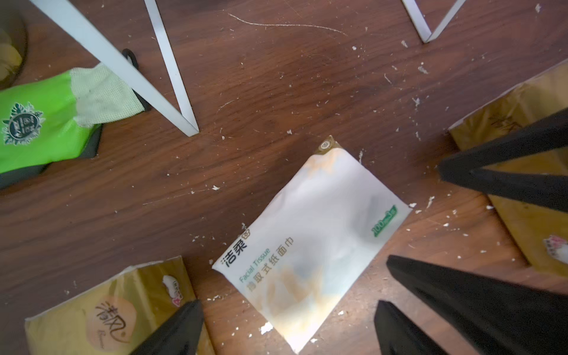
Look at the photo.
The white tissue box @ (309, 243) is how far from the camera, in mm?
143 millimetres
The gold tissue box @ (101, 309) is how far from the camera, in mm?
120 millimetres
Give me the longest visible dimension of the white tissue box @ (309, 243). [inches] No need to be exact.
5 inches
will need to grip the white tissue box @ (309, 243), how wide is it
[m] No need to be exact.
0.08 metres
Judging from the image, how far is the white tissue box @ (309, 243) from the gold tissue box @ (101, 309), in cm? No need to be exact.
14 centimetres
